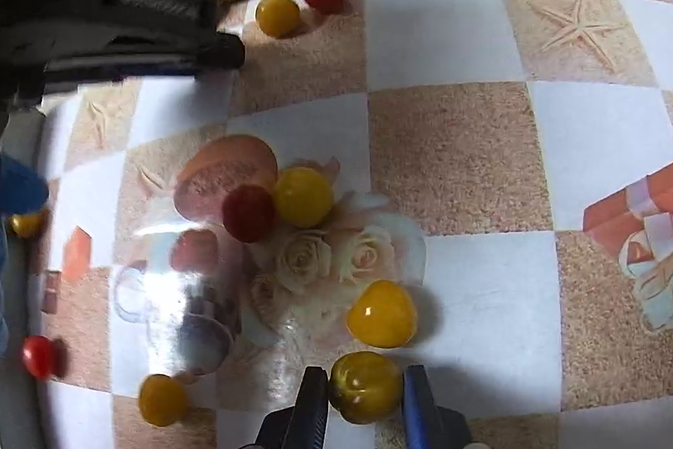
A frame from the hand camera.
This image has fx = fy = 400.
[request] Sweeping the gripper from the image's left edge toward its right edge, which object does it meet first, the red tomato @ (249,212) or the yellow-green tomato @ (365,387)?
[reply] the red tomato
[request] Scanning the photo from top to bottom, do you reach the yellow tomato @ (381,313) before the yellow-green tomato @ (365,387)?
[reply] yes
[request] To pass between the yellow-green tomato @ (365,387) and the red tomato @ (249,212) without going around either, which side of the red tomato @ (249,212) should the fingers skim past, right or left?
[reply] right
